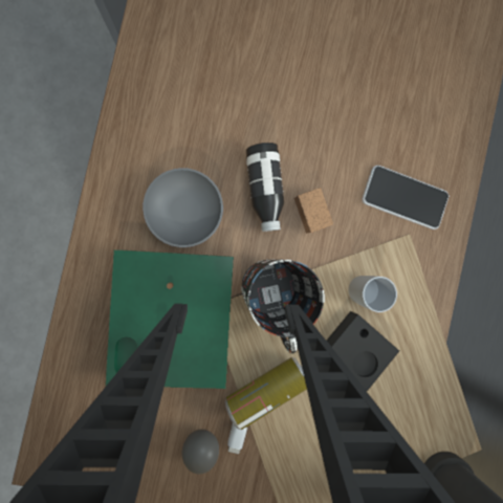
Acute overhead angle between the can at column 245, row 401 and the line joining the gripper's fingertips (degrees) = 30°
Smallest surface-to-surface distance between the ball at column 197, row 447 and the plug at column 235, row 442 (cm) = 2 centimeters
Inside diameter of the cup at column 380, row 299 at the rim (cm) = 5 centimeters
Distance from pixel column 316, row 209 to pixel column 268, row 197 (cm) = 9 centimeters
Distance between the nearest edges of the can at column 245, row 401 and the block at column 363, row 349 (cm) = 4 centimeters
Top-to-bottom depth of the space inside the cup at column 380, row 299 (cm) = 5 centimeters
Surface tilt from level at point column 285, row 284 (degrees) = 0°
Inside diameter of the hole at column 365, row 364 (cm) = 4 centimeters
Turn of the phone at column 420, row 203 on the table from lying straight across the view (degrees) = 19°
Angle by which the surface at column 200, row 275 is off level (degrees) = 0°
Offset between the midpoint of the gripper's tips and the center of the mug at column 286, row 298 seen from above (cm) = 9 centimeters
